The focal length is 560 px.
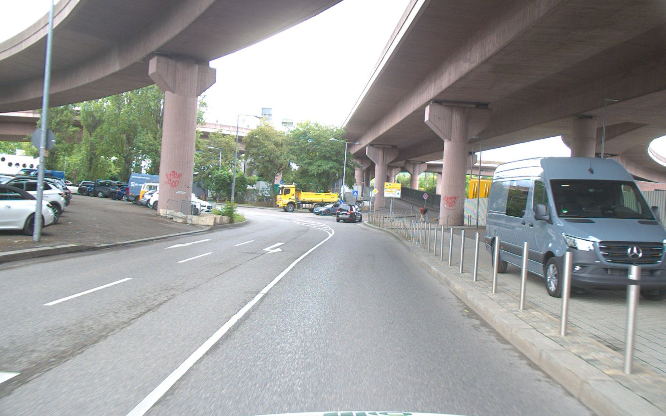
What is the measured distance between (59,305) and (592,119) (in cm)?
5202

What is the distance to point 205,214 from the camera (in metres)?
35.7

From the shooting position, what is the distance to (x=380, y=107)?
68.5 metres

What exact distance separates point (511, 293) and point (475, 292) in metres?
0.62

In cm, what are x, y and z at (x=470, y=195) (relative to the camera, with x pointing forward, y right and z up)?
(5851, 1378, 90)

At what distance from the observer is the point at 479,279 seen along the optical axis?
10664 millimetres

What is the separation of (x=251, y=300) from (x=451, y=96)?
38.9m

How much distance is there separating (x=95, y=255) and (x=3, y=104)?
174ft

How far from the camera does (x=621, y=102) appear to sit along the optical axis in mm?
42816

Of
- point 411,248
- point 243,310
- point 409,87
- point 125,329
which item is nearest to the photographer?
point 125,329

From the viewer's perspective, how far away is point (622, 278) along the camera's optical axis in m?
8.94

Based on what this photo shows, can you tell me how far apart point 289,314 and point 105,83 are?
136ft

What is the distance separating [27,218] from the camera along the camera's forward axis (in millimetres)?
16734

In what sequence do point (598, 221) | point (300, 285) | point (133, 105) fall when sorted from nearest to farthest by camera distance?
point (598, 221) < point (300, 285) < point (133, 105)

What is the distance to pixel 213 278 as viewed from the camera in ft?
36.7

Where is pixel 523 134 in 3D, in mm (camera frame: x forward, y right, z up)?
(66521, 21968, 7906)

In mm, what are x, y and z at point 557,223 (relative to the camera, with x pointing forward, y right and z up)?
(9946, 3895, -321)

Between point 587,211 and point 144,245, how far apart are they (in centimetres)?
1376

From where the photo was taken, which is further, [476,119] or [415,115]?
[415,115]

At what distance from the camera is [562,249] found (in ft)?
32.6

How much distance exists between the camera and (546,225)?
10.6 metres

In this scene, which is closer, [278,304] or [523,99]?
[278,304]
